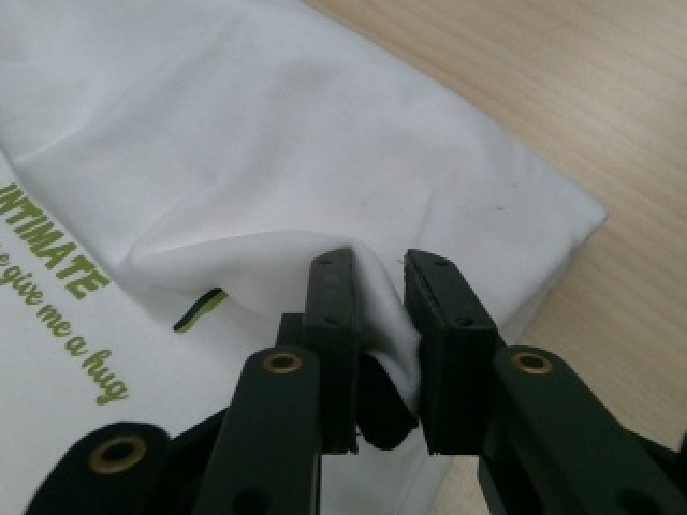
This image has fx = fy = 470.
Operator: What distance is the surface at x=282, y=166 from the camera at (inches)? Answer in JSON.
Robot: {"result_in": 6.5}
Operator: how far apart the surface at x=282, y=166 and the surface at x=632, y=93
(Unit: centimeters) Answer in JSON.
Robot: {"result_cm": 16.1}
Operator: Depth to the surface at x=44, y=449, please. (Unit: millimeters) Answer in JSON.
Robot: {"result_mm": 131}
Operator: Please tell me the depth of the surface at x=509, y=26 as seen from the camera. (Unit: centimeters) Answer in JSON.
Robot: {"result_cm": 22.8}
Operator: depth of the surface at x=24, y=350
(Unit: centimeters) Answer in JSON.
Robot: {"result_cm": 14.4}
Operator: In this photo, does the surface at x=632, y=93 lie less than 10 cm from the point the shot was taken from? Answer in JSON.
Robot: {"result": false}
